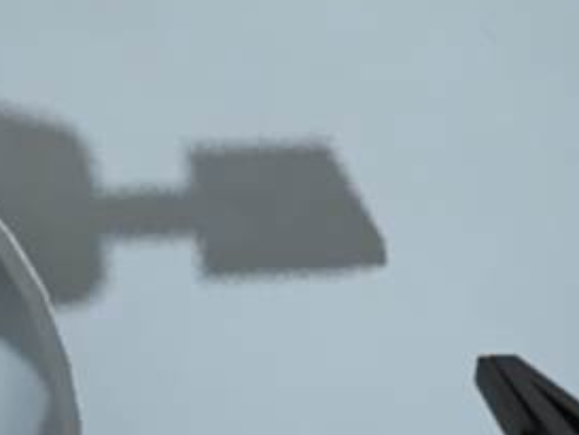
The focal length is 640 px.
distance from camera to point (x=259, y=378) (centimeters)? 15.7 cm
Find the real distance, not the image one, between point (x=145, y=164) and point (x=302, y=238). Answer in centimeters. 4.2 cm
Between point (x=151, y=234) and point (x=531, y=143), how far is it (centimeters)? 9.5 cm
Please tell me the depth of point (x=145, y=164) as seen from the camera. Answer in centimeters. 14.9 cm
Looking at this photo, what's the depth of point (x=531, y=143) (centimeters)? 16.3 cm
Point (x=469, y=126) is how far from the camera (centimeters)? 16.0 cm
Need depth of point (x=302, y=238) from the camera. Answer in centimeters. 15.6 cm
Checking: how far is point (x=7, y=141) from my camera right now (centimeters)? 14.4 cm
